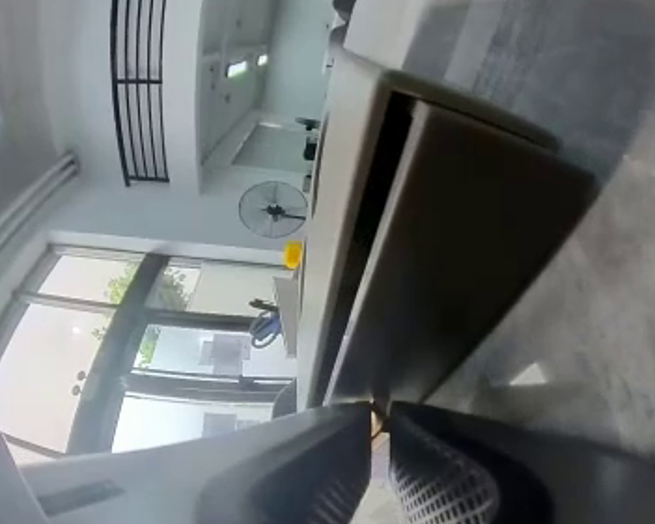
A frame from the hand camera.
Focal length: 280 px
**I'm trying to figure out if the spot at (252,280) or the spot at (189,357) is closer to the camera. Which?**
The spot at (189,357)

**I'm trying to figure out if the spot at (243,319) or the spot at (217,265) is closer to the camera. Which?**
The spot at (243,319)

**I'm trying to figure out if the spot at (243,372) or the spot at (288,248) is closer to the camera. Which?**
The spot at (243,372)

